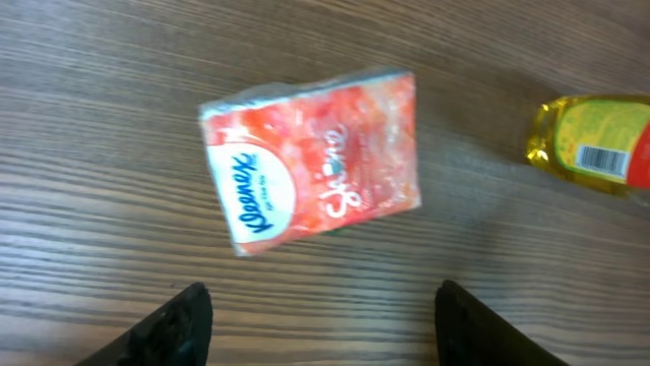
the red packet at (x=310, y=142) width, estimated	7.0 cm
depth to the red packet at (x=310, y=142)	10.8 cm
